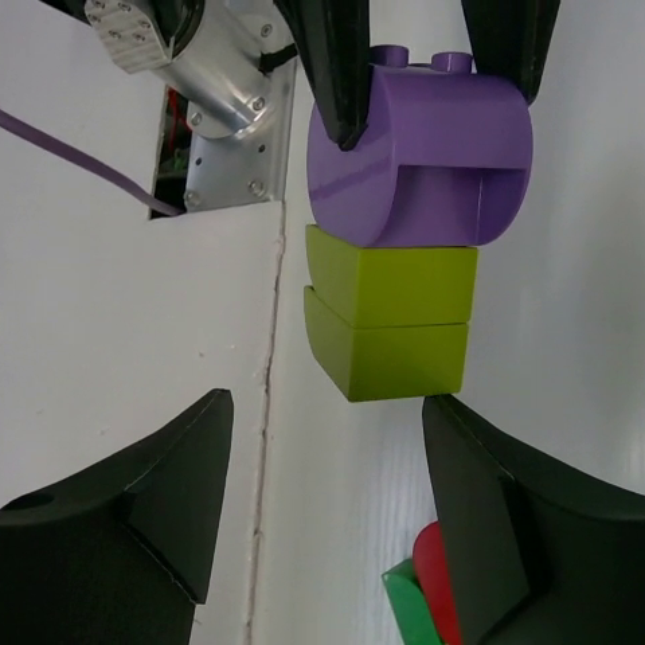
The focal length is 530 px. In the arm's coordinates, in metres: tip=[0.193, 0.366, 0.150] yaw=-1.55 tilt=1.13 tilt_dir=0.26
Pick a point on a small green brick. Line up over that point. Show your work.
Small green brick: at (409, 604)
Spot straight below the gripper: (465, 424)
Gap right in the image ≈ -0.028 m
Gap up in the image ≈ -0.088 m
Image right, in the arm's axes = (cos(yaw), sin(yaw)) = (cos(-1.55), sin(-1.55)) = (0.021, -1.000)
Image up, in the arm's axes = (-sin(yaw), cos(yaw)) = (1.000, 0.021)
Move = gap right × image right + gap up × image up = -0.028 × (0.021, -1.000) + (-0.088) × (1.000, 0.021) = (-0.089, 0.026) m
New position = tip + move = (0.193, 0.366) + (-0.089, 0.026) = (0.104, 0.392) m
Distance to move = √((-0.089)² + 0.026²) = 0.093 m
Lined up before moving (within 0.02 m)? 0.093 ≥ 0.02, so no
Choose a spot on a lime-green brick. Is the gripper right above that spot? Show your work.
Lime-green brick: at (375, 288)
Spot straight below the gripper: (465, 424)
Gap right in the image ≈ 0.025 m, after correcting for the viewing angle (in raw pixels, the point is left of the landing spot)
Gap up in the image ≈ 0.025 m
Image right, in the arm's axes = (cos(yaw), sin(yaw)) = (cos(-1.55), sin(-1.55)) = (0.021, -1.000)
Image up, in the arm's axes = (-sin(yaw), cos(yaw)) = (1.000, 0.021)
Move = gap right × image right + gap up × image up = 0.025 × (0.021, -1.000) + 0.025 × (1.000, 0.021) = (0.026, -0.024) m
New position = tip + move = (0.193, 0.366) + (0.026, -0.024) = (0.219, 0.342) m
Distance to move = √(0.026² + (-0.024)²) = 0.035 m
Lined up (within 0.02 m)? 0.035 ≥ 0.02, so no
